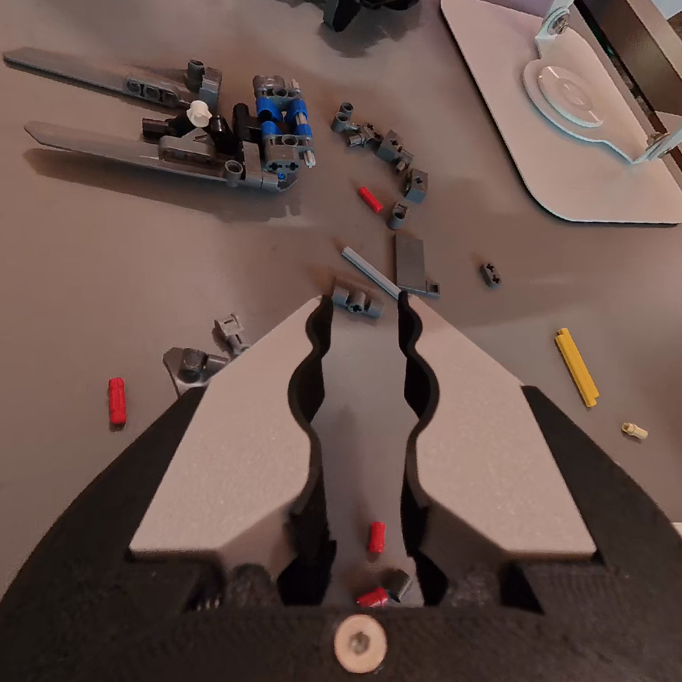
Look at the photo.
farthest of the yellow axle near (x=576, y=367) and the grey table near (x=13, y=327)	The yellow axle.
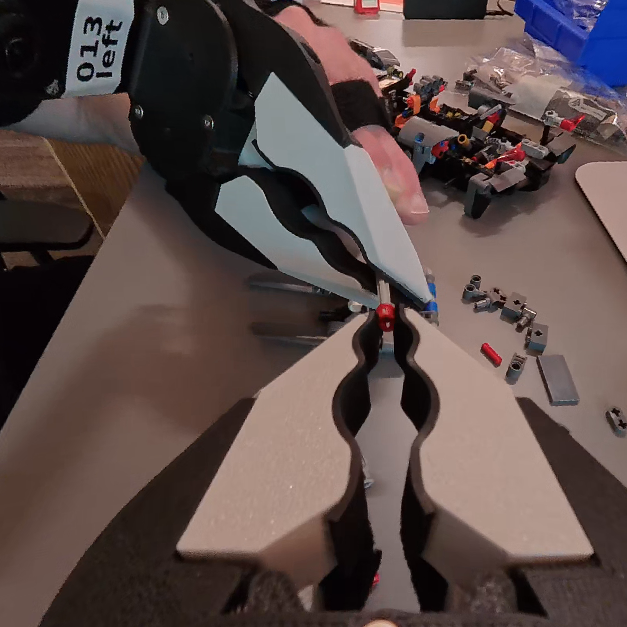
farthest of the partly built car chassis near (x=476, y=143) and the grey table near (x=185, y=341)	The partly built car chassis.
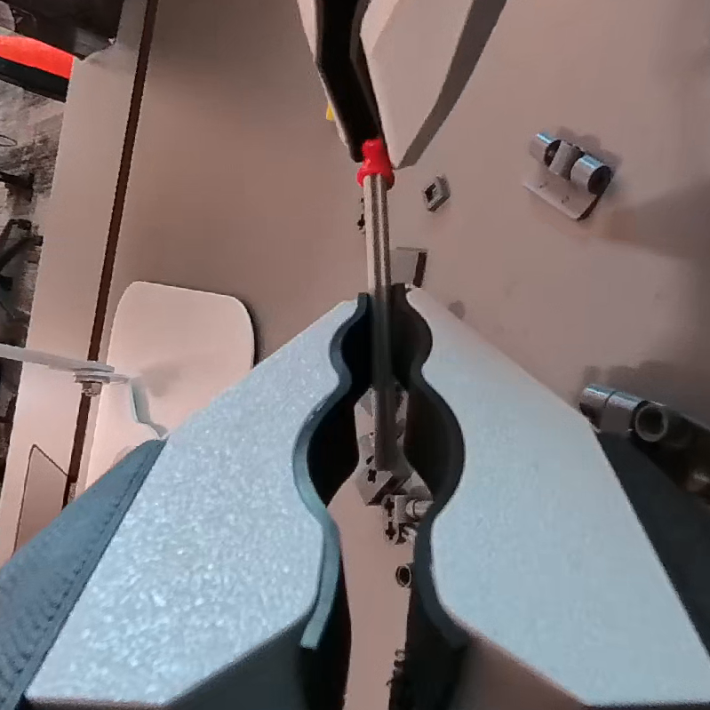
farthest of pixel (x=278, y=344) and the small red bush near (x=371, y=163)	Pixel (x=278, y=344).
